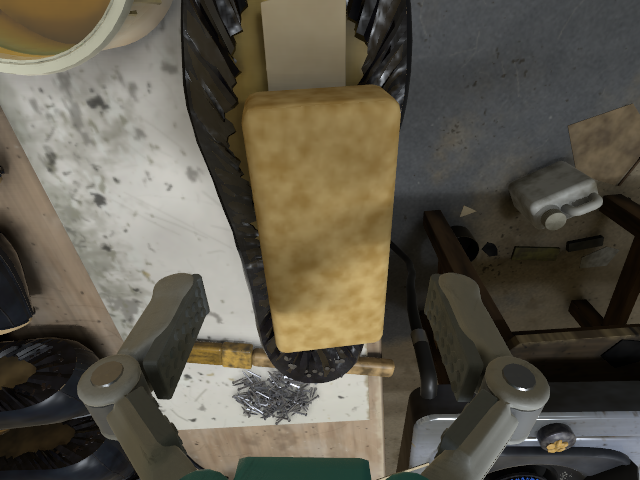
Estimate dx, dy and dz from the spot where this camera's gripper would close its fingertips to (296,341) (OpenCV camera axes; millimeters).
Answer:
(-9, 29, 44)

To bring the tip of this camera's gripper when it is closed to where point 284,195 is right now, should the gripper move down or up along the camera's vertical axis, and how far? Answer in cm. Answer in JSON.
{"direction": "up", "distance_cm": 3.1}

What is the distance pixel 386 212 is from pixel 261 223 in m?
0.04

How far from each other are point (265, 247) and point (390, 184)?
0.05 m

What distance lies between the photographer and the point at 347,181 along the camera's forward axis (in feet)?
0.41

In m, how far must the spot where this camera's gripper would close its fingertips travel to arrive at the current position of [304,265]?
0.02

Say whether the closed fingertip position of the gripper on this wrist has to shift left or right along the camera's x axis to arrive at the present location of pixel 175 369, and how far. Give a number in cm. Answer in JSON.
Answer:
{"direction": "left", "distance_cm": 3.7}

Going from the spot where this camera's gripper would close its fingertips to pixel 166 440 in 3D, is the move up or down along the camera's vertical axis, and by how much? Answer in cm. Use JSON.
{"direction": "down", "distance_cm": 2.3}

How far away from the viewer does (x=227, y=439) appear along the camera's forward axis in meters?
0.41

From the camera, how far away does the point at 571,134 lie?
2.423ft

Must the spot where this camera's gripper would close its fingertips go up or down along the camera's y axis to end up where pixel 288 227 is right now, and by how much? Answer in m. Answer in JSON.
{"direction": "up", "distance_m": 0.021}

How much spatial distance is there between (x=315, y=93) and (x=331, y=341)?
104mm

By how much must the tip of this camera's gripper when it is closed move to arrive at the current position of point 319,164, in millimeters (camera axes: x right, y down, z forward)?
(1, -40, 0)

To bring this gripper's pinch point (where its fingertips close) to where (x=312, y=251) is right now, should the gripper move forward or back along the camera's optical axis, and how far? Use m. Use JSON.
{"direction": "forward", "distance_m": 0.018}

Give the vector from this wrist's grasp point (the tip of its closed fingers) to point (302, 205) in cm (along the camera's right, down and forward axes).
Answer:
(-0.5, -2.8, 0.7)

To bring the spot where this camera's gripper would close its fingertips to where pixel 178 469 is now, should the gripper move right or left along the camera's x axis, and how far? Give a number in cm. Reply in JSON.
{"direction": "left", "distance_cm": 2.6}

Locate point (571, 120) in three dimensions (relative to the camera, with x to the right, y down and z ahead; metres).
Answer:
(0.493, -0.234, 0.726)

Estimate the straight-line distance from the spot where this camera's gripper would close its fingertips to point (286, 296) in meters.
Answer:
0.03

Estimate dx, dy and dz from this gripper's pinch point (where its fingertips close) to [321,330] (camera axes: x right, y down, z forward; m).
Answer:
(0.002, 0.023, 0.042)

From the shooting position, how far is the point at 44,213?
10.45 inches
